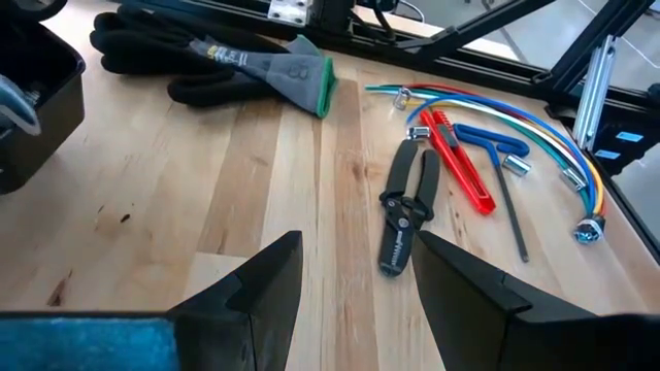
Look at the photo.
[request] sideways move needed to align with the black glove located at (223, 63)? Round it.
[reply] 0.12 meters left, approximately.
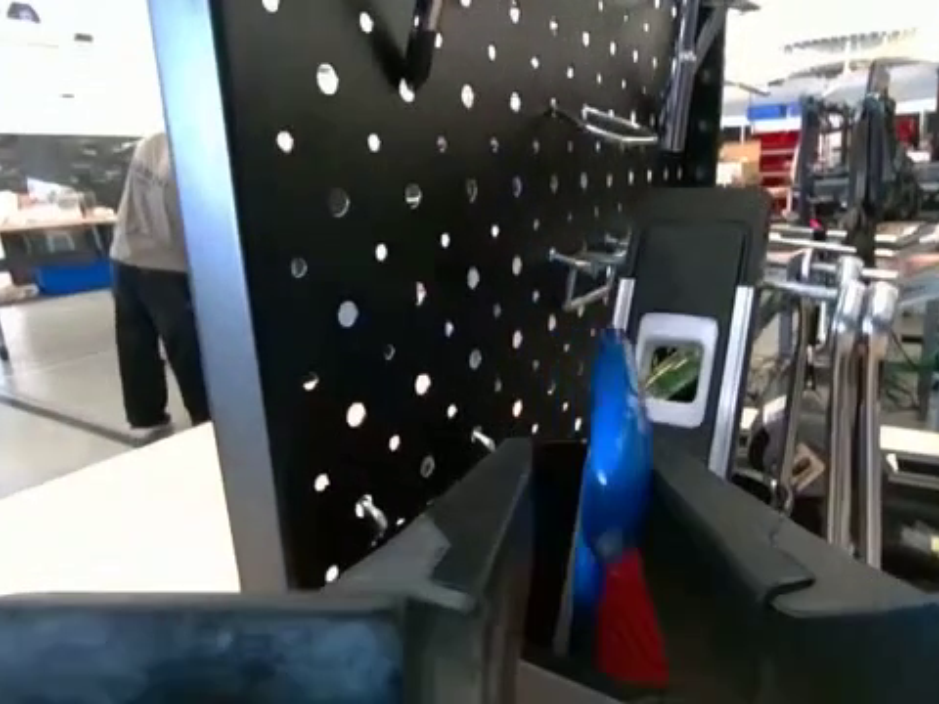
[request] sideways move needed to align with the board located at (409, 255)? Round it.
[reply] 0.04 meters left, approximately.
